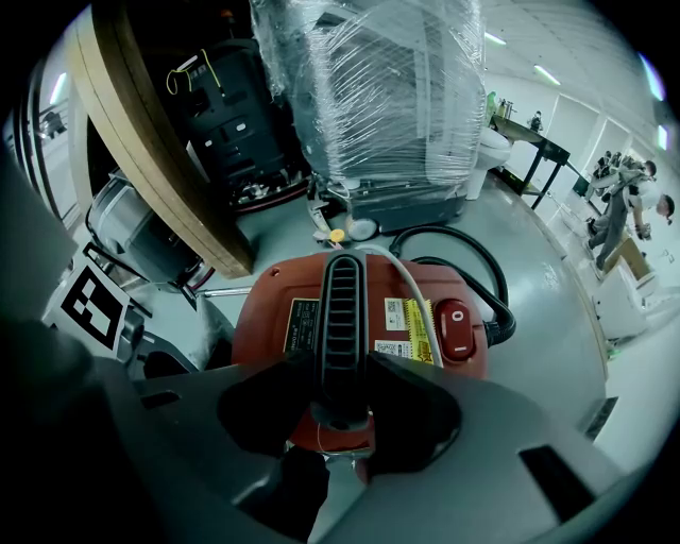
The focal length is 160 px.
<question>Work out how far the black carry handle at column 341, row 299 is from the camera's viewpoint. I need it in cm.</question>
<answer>I'd say 10.5cm.</answer>
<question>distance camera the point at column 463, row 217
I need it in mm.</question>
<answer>It's about 734mm away.</answer>
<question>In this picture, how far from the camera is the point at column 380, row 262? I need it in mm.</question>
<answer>Depth: 144mm.</answer>
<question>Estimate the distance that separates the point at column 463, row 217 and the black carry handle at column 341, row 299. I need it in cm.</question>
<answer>Roughly 99.0cm.</answer>
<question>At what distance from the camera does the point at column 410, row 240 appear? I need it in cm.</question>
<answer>70.1cm, roughly.</answer>
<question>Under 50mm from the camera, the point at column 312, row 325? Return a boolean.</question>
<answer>false</answer>
